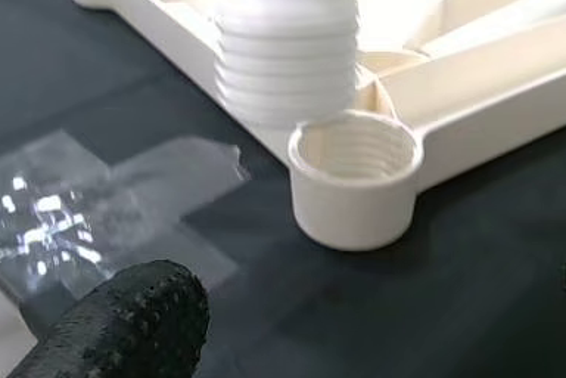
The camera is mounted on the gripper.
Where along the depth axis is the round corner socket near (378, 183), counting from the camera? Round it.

Around 9 inches.

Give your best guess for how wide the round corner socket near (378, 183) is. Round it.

Maybe 2 inches.

